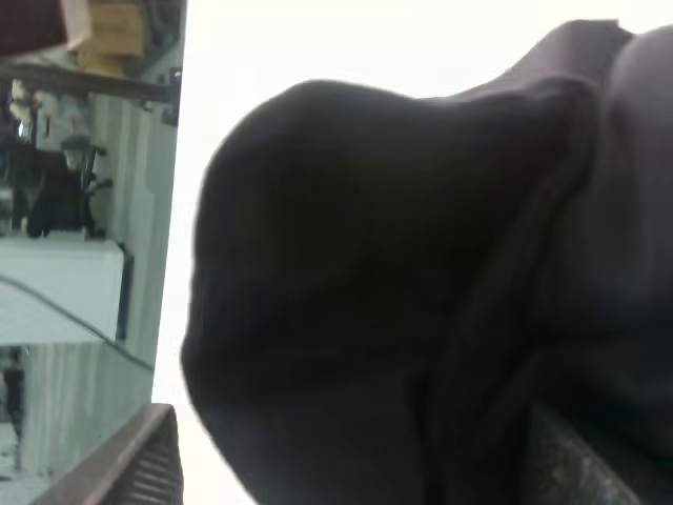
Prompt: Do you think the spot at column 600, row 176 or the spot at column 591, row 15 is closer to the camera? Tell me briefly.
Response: The spot at column 600, row 176, by the look of it.

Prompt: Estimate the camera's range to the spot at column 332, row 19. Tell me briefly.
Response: Maybe 38.7 centimeters.

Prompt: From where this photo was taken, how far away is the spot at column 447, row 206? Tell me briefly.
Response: Its depth is about 11.0 centimeters.

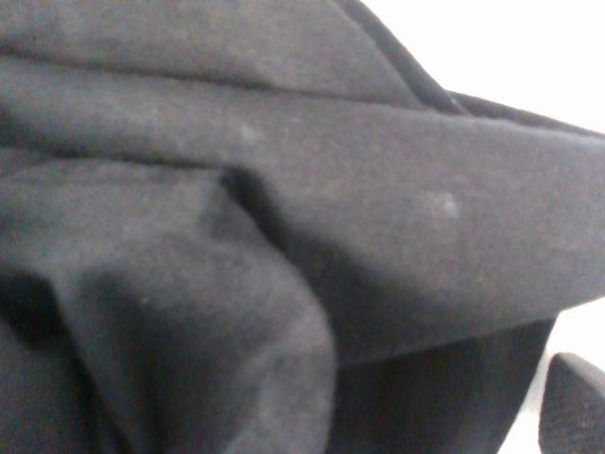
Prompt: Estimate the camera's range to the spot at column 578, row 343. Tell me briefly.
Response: Maybe 11.5 centimeters.

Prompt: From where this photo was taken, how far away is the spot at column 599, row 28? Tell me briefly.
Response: Its depth is about 9.9 centimeters.

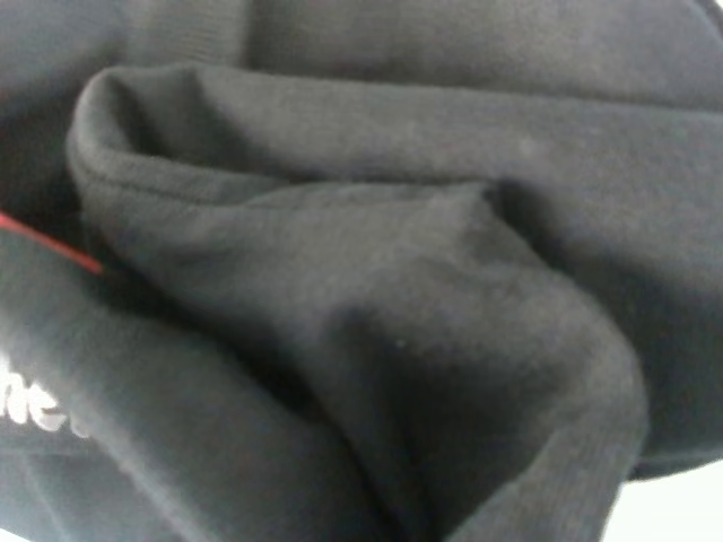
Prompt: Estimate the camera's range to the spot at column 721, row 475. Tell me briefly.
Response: Maybe 14.5 centimeters.

